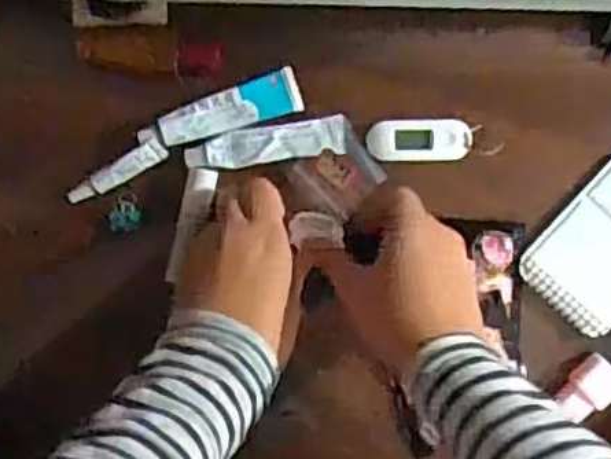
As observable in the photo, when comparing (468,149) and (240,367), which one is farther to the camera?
(468,149)

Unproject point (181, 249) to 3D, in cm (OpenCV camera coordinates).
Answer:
(-7.8, 1.2, 54.6)

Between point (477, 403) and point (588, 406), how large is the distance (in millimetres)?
163

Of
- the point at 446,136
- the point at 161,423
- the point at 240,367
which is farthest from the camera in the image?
the point at 446,136

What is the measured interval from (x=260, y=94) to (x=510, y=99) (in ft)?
0.512

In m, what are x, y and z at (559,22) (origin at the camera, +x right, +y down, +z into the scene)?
(0.155, -0.126, 0.535)

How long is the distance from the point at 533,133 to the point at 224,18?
0.204 m

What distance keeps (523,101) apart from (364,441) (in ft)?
0.800

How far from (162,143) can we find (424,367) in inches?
8.87

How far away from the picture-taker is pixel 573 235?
538mm

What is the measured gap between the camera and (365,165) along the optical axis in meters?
0.538

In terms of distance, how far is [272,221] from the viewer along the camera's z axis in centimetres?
49.7

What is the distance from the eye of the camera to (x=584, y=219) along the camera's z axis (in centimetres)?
53.9

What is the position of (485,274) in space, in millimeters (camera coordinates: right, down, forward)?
(111, 28, 541)

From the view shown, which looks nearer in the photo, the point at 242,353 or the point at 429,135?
the point at 242,353

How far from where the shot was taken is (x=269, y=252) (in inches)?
19.14

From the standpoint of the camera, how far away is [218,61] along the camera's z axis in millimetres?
542

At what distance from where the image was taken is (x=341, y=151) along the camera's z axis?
54.4cm

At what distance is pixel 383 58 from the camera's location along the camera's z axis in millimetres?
553

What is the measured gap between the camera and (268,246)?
48.8 centimetres

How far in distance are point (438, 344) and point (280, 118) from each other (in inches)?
7.67

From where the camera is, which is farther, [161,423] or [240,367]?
[240,367]

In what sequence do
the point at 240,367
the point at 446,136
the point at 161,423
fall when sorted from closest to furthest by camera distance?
the point at 161,423 < the point at 240,367 < the point at 446,136
